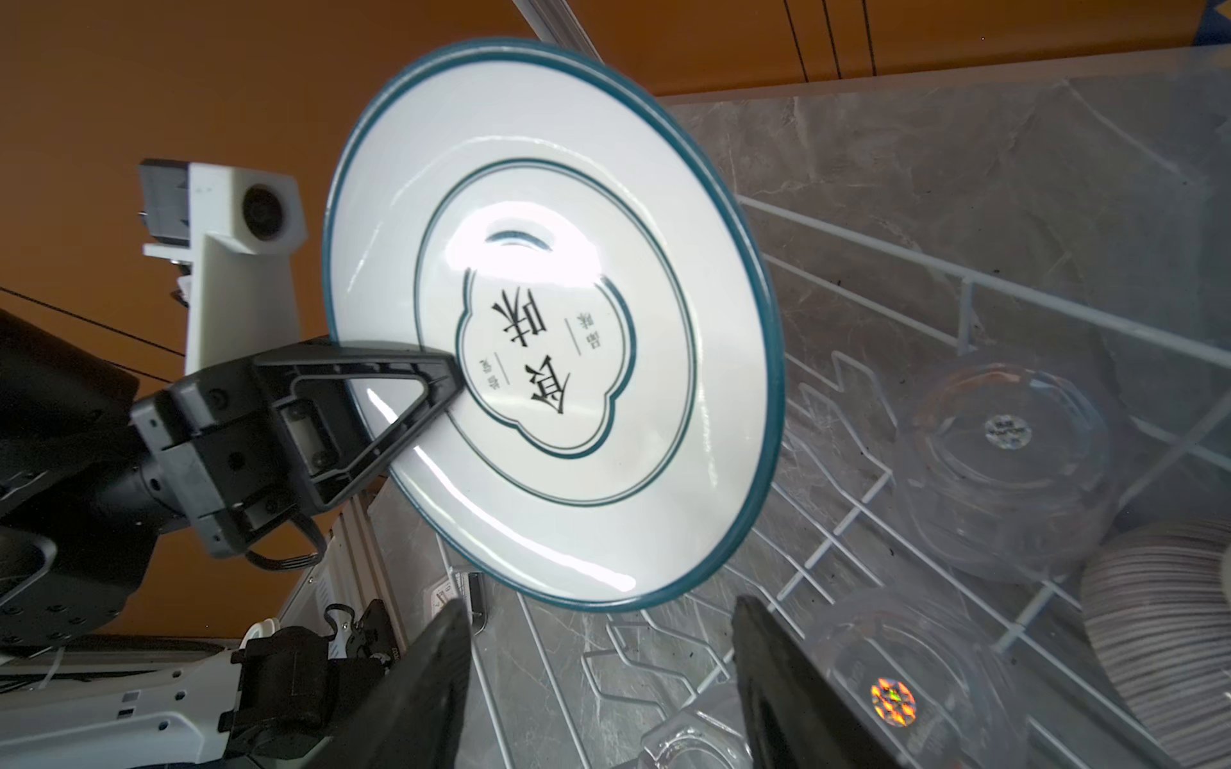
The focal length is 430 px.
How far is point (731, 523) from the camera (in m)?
0.126
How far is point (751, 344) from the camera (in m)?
0.113
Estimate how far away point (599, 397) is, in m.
0.147
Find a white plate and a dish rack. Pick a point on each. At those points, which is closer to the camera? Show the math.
White plate: pixel (540, 241), depth ≈ 13.9 cm
Dish rack: pixel (613, 679), depth ≈ 33.3 cm
Comparison: 13.9 < 33.3
Closer to the camera: white plate
